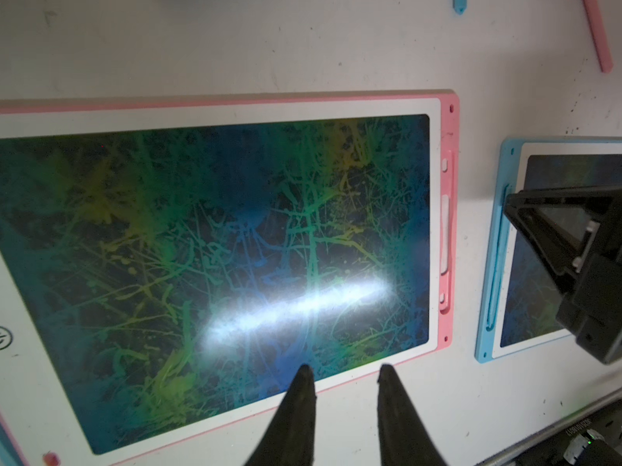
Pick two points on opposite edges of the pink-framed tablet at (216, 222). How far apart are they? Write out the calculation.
Actual size ≈ 19.5 cm
Endpoints: (213, 97), (221, 426)
Size in pixels = √((221 − 213)² + (426 − 97)²) = 329 px
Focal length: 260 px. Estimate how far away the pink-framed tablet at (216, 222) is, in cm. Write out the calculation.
Distance = focal length × actual size / size in pixels = 260 × 19.5 / 329 = 15.4 cm
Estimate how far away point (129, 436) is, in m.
0.16
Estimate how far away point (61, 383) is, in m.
0.14
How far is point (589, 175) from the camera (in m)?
0.24
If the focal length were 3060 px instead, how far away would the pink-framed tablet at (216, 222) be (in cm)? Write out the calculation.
Distance = focal length × actual size / size in pixels = 3060 × 19.5 / 329 = 181.4 cm
